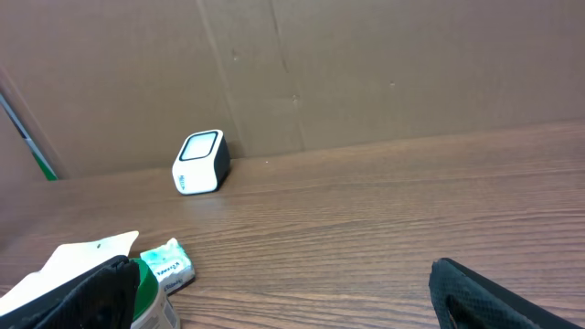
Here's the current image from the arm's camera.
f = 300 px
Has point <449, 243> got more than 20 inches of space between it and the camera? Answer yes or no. No.
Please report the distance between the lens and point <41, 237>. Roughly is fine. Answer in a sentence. The distance from the camera to point <41, 237> comes out to 23 inches.
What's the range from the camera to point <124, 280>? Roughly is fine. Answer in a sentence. The distance from the camera to point <124, 280> comes out to 3 inches.
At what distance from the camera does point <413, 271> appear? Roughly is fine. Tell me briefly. The depth of point <413, 271> is 12 inches.
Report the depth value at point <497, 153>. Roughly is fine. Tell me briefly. Looking through the camera, point <497, 153> is about 19 inches away.
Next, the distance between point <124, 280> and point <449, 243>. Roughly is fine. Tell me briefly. The estimated distance from point <449, 243> to point <124, 280> is 13 inches.
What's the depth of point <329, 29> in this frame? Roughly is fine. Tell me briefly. The camera sees point <329, 29> at a depth of 21 inches.
